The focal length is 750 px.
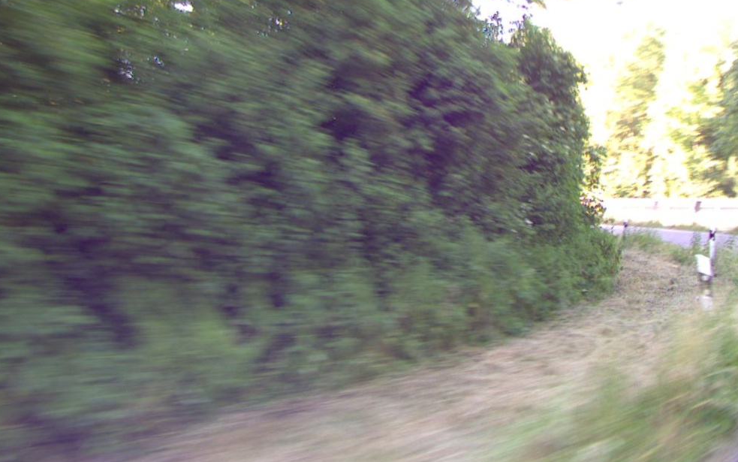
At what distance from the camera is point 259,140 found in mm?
8325

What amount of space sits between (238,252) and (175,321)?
1.06m

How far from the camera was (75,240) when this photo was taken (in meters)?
6.59

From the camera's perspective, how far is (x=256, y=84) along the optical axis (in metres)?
8.70

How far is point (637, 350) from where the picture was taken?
30.6ft

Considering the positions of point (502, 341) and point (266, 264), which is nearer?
point (266, 264)

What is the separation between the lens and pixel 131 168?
23.0 ft

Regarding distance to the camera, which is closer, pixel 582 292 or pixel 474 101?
pixel 474 101

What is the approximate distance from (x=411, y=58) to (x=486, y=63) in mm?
1325

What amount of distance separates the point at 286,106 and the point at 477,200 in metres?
3.99

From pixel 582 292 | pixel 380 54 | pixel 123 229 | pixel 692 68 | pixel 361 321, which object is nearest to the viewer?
pixel 123 229

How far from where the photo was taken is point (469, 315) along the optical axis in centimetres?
965

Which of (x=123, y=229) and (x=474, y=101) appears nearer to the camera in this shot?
(x=123, y=229)

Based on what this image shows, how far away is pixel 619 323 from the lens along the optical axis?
1188cm

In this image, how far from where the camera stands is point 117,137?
6.77m

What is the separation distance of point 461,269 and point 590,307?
4.55 meters

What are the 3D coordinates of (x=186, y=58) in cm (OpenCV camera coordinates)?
(-203, -183, 810)

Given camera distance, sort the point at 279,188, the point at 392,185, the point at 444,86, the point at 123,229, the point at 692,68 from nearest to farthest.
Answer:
the point at 123,229
the point at 279,188
the point at 392,185
the point at 444,86
the point at 692,68

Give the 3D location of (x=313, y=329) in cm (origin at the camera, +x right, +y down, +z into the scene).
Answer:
(-60, 102, 799)

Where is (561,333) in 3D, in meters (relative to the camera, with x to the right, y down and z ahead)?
(2.69, 1.38, 10.75)

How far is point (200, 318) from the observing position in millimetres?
6807

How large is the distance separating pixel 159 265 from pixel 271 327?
4.13 ft

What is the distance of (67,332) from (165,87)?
2796 mm
